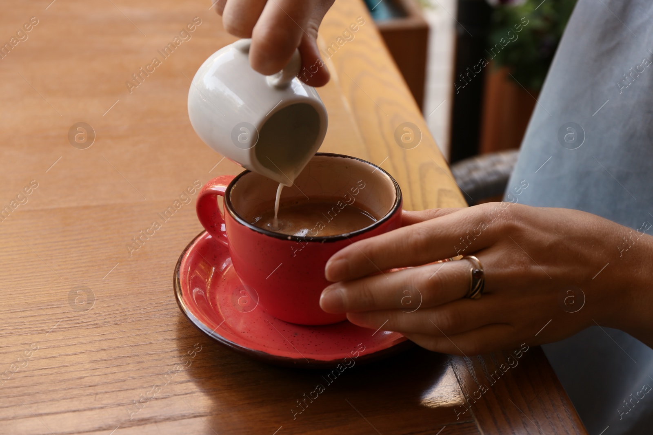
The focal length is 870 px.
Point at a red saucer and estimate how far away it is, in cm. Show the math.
Pixel: (259, 327)
Edges: (173, 278), (396, 353)
Size in pixels = √((396 − 173)² + (353 − 278)²) = 235 px
Physical size ≈ 12.9 cm
Depth = focal length × physical size ÷ size in pixels = 870 × 12.9 ÷ 235 = 47.8 cm
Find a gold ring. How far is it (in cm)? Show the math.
Pixel: (475, 278)
Edges: (473, 255), (476, 299)
Size in pixels = √((476 − 473)² + (299 − 255)²) = 44 px
Physical size ≈ 2.2 cm
Depth = focal length × physical size ÷ size in pixels = 870 × 2.2 ÷ 44 = 43.5 cm
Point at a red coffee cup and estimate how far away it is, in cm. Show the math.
Pixel: (292, 254)
Edges: (232, 262), (396, 182)
Size in pixels = √((396 − 232)² + (262 − 182)²) = 182 px
Physical size ≈ 10.0 cm
Depth = focal length × physical size ÷ size in pixels = 870 × 10.0 ÷ 182 = 47.8 cm
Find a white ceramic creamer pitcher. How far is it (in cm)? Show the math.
Pixel: (257, 113)
Edges: (197, 70), (313, 154)
Size in pixels = √((313 − 197)² + (154 − 70)²) = 143 px
Physical size ≈ 7.7 cm
Depth = focal length × physical size ÷ size in pixels = 870 × 7.7 ÷ 143 = 46.8 cm
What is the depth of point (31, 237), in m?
0.544
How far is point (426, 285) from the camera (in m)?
0.435
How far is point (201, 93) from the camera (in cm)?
47.2
